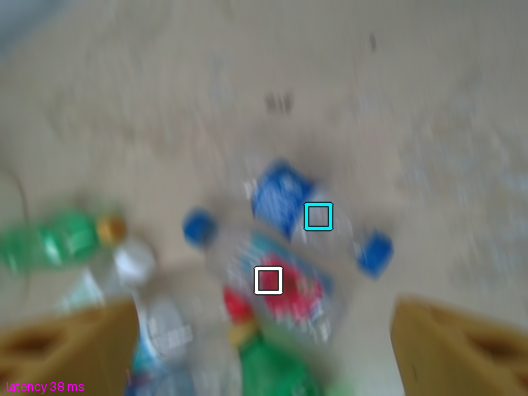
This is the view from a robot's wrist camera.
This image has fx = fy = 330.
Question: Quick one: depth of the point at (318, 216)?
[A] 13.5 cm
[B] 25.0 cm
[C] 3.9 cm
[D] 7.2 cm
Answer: [B] 25.0 cm

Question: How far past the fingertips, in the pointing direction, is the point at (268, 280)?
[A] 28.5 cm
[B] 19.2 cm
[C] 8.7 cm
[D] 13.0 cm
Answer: [D] 13.0 cm

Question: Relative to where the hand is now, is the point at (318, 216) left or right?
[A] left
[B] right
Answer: [B] right

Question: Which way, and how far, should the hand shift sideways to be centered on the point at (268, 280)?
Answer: 0.3 cm to the right

